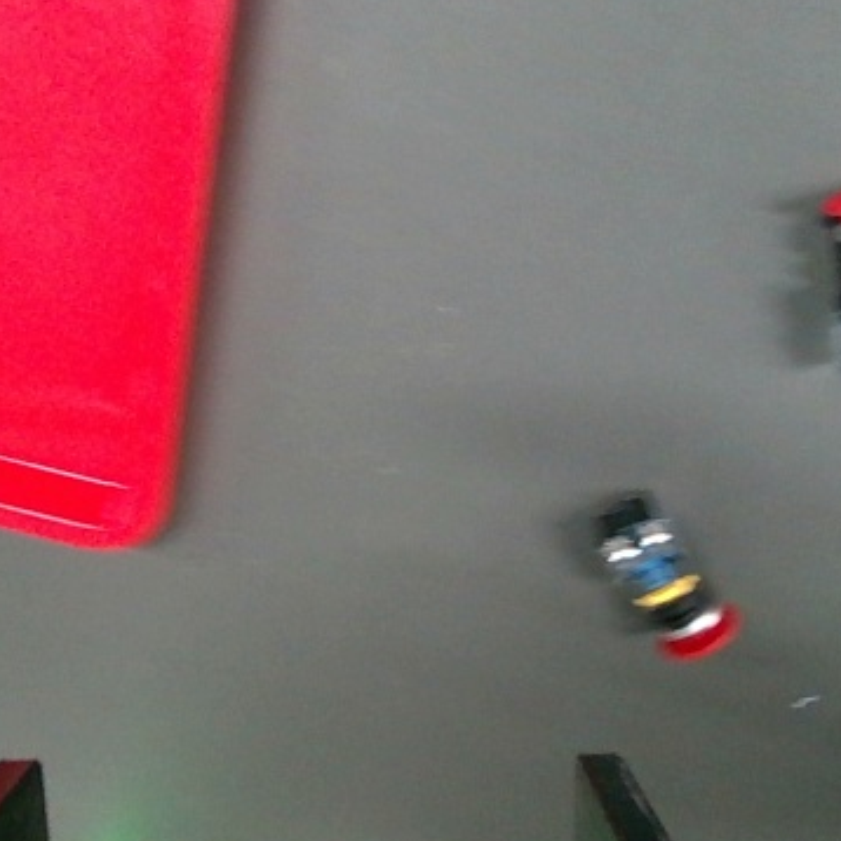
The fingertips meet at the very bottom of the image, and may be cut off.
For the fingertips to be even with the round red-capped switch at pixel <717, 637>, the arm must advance 279mm.
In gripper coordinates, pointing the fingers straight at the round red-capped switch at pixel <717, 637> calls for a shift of 180mm right and 43mm down.
